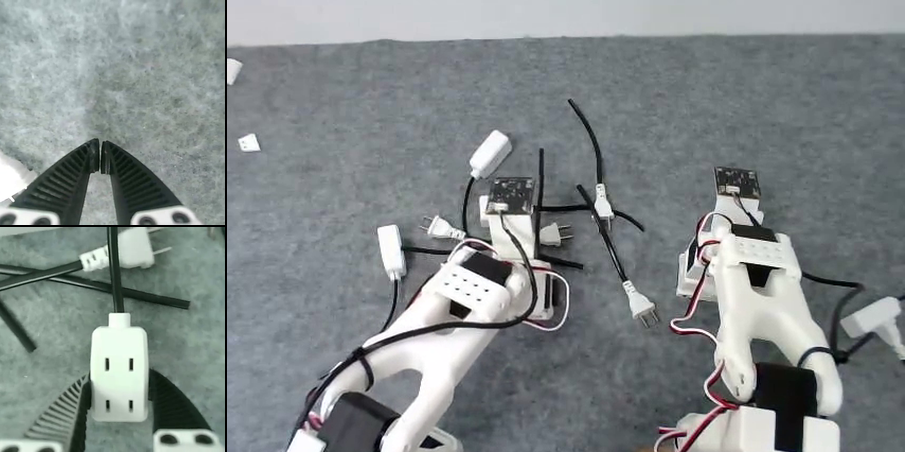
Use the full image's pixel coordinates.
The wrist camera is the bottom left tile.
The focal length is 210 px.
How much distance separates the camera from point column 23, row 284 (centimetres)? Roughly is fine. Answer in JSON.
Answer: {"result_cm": 12}
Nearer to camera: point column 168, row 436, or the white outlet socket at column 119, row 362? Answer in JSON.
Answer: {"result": "point column 168, row 436"}
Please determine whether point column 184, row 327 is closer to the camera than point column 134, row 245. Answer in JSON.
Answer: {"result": false}
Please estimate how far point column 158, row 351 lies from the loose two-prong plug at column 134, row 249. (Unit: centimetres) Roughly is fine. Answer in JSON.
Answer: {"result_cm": 7}
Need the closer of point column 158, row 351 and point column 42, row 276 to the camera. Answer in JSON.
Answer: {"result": "point column 42, row 276"}
